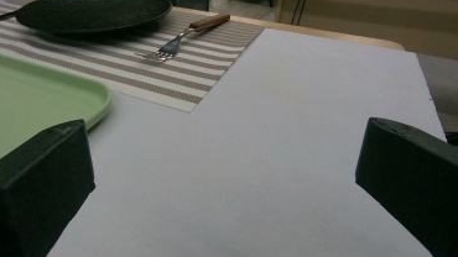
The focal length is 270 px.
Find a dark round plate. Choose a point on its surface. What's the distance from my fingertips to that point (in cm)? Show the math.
Where the fingertips would meet: at (226, 154), depth ≈ 11.2 cm
Dark round plate: at (90, 11), depth ≈ 41.4 cm
Ahead = object depth - fingertip depth = 41.4 - 11.2 = 30.2 cm
Right of the fingertips ≈ -18.5 cm
Down from the fingertips ≈ -19.9 cm
Distance = sqrt(ahead^2 + right^2 + down^2) = sqrt(30.2^2 + (-18.5)^2 + (-19.9)^2) = 40.6 cm
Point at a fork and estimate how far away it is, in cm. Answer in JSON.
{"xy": [167, 51], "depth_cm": 31.7}
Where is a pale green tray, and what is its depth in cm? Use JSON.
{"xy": [9, 96], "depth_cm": 23.3}
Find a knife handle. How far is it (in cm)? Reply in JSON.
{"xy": [208, 22], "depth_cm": 37.0}
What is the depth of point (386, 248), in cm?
13.9
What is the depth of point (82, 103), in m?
0.227
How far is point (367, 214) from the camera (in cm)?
15.5
